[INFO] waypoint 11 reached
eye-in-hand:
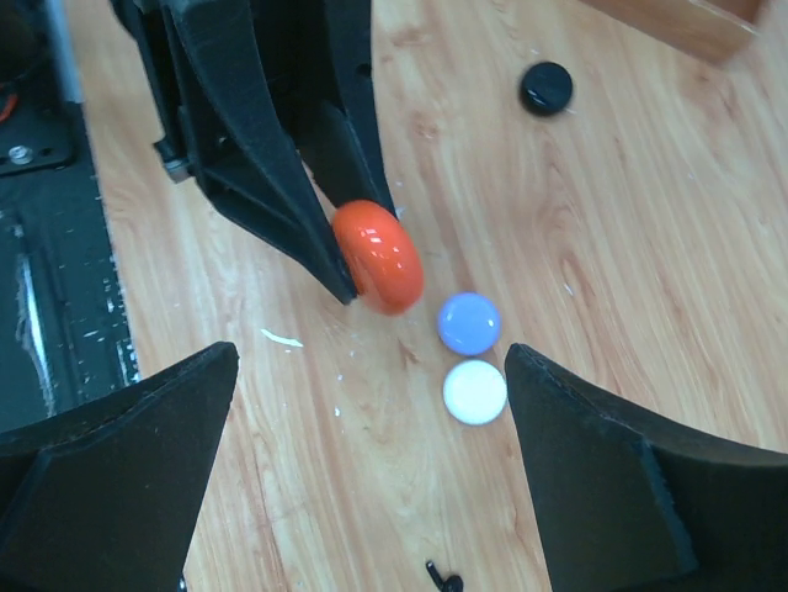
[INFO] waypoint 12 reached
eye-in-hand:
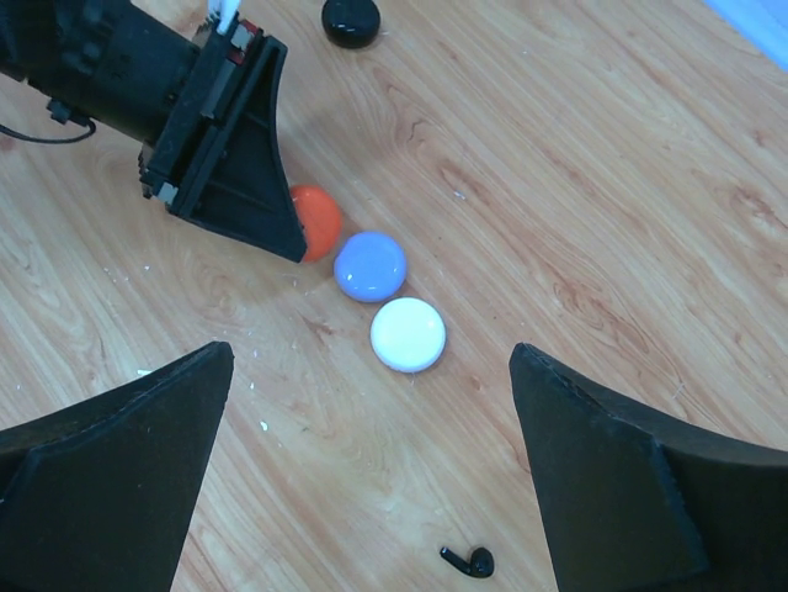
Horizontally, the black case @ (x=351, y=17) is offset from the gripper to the left.
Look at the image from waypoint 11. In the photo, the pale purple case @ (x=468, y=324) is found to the right of the gripper.
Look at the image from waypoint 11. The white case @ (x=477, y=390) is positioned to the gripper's right.
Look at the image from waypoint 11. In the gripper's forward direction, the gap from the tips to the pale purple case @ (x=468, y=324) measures one hundred forty-two millimetres.
